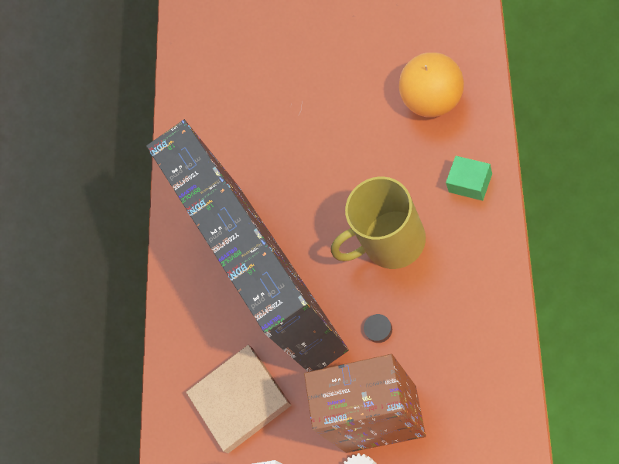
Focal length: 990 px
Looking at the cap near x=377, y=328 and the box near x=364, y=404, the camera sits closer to the box.
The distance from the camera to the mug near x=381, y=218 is 1.26 m.
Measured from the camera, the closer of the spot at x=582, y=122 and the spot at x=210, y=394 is the spot at x=210, y=394.
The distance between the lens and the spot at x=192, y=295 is 1.30 m.
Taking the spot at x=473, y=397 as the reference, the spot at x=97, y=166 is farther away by 0.48 m.
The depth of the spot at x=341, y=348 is 1.19 m.
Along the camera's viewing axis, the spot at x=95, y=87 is 1.67 m out.
